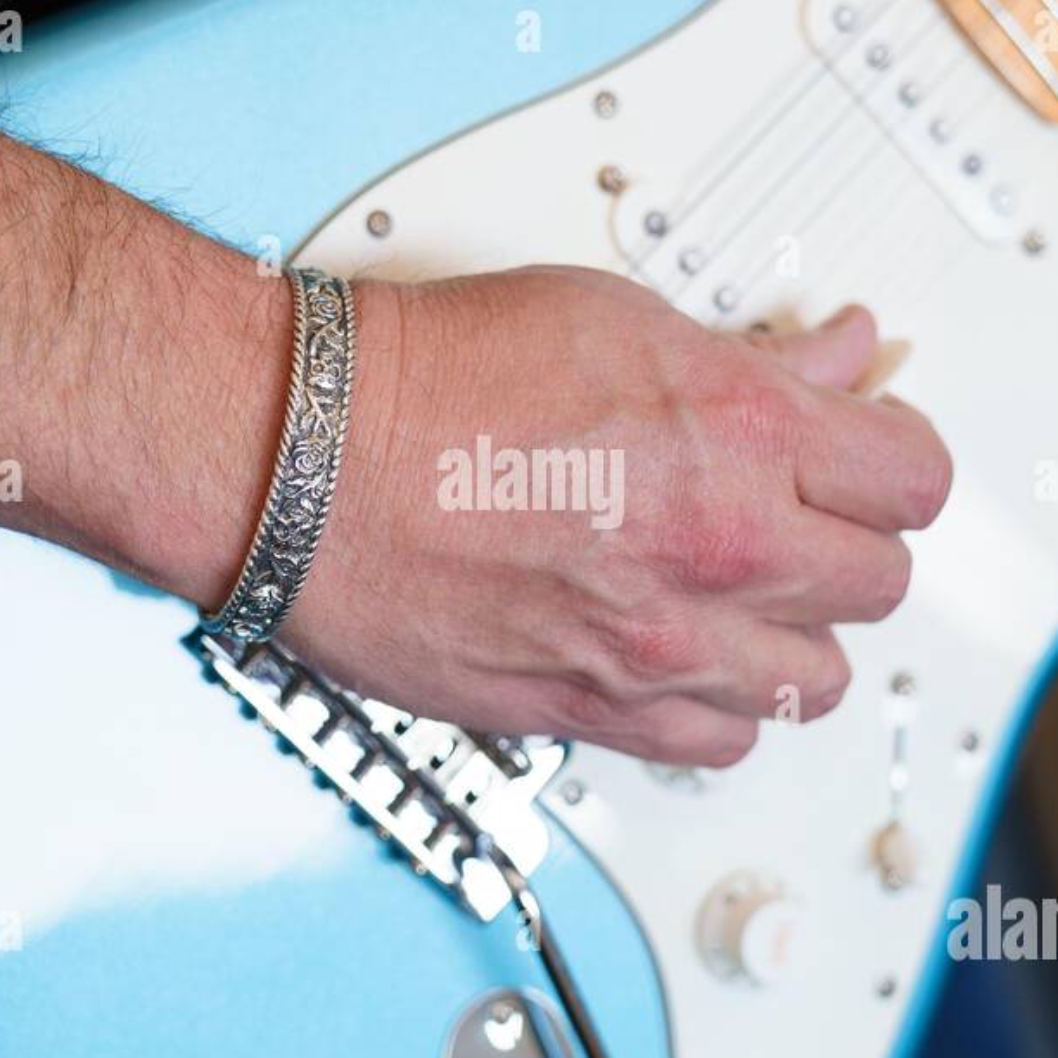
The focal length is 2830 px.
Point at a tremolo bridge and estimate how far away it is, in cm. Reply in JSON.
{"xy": [400, 771], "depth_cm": 50.4}
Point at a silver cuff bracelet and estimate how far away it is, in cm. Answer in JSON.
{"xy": [299, 458], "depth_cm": 44.4}
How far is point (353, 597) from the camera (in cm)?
46.1
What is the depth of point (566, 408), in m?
0.46
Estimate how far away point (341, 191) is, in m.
0.50
